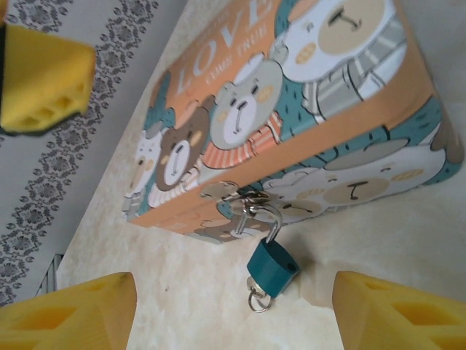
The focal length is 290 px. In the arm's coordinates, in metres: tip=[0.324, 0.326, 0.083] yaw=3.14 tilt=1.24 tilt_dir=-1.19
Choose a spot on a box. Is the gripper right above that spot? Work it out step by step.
Box: pixel (291, 109)
Spot straight below the gripper: (344, 312)
Gap right in the picture: about 0.036 m, ignoring height (the point only appears left of the landing spot because of the viewpoint)
Gap up in the picture: about 0.050 m
Picture right, in the arm's axes = (cos(yaw), sin(yaw)) = (cos(3.14), sin(3.14)) = (-1.000, 0.002)
Picture up, in the arm's axes = (-sin(yaw), cos(yaw)) = (-0.002, -1.000)
Move = gap right * picture right + gap up * picture up = 0.036 * (-1.000, 0.002) + 0.050 * (-0.002, -1.000) = (-0.036, -0.050) m
New position = tip + move = (0.324, 0.326) + (-0.036, -0.050) = (0.288, 0.276) m
Distance to move = sqrt((-0.036)^2 + (-0.050)^2) = 0.062 m
Lined up (within 0.02 m)? 0.062 >= 0.02, so no
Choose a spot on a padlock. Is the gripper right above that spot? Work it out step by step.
Padlock: pixel (271, 266)
Spot straight below the gripper: (344, 312)
Gap right in the picture: about -0.023 m
Gap up in the picture: about 0.023 m
Picture right, in the arm's axes = (cos(yaw), sin(yaw)) = (cos(3.14), sin(3.14)) = (-1.000, 0.002)
Picture up, in the arm's axes = (-sin(yaw), cos(yaw)) = (-0.002, -1.000)
Move = gap right * picture right + gap up * picture up = -0.023 * (-1.000, 0.002) + 0.023 * (-0.002, -1.000) = (0.023, -0.023) m
New position = tip + move = (0.324, 0.326) + (0.023, -0.023) = (0.347, 0.303) m
Distance to move = sqrt(0.023^2 + (-0.023)^2) = 0.033 m
Lined up (within 0.02 m)? 0.033 >= 0.02, so no
